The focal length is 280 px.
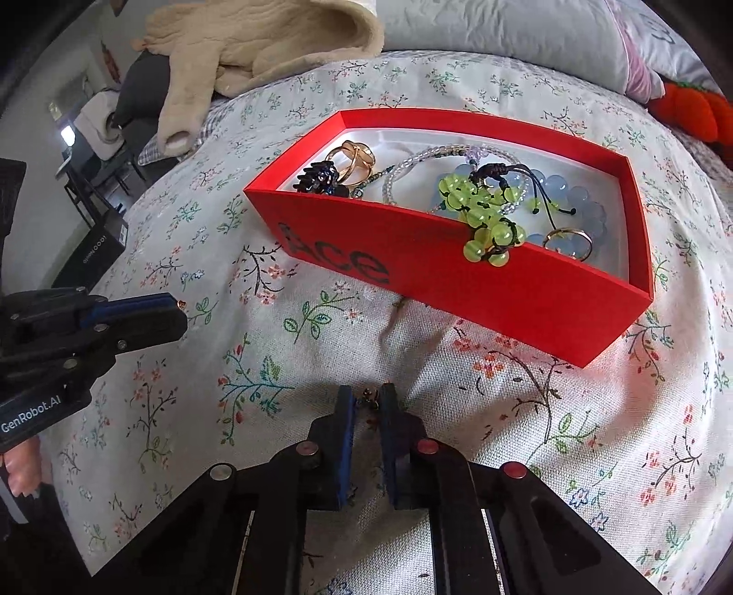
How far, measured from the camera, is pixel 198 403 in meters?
0.129

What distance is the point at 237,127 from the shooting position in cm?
41.4

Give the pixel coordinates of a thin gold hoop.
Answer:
(567,238)

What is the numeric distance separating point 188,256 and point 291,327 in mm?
133

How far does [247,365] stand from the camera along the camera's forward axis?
0.441 feet

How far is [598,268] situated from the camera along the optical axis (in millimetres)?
72

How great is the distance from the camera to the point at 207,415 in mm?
124

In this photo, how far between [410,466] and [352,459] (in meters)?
0.040

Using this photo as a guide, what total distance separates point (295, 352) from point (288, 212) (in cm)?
6.7

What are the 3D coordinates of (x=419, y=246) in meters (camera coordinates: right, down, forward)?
(0.018, -0.027, 0.096)

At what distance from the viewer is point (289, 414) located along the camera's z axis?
0.120m

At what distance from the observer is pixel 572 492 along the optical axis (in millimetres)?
71

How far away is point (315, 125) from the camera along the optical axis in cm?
29.3

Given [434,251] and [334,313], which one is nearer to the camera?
[434,251]

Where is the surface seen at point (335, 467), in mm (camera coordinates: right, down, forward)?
(-9, 42, 73)

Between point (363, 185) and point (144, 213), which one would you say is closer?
point (363, 185)

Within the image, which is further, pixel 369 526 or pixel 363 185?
pixel 363 185

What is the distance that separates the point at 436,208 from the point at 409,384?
0.233 ft
